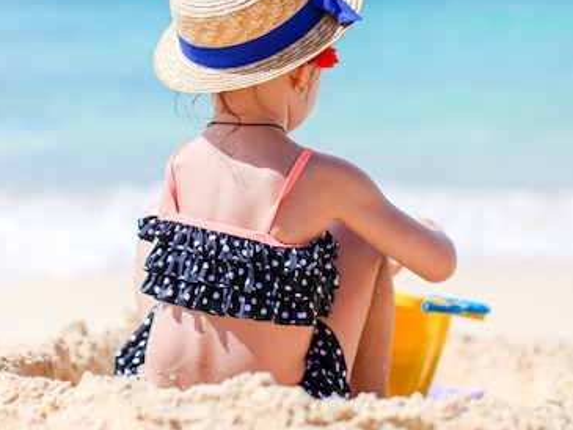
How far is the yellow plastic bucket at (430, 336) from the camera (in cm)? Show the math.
Opposite edges: (425, 296), (425, 395)
Real span ≈ 23.1 cm
Span in pixels = 395 − 296 = 99 px
Focal length ≈ 1150 px
Distance from the camera = focal length × real span / span in pixels = 1150 × 23.1 / 99 = 268.3 cm
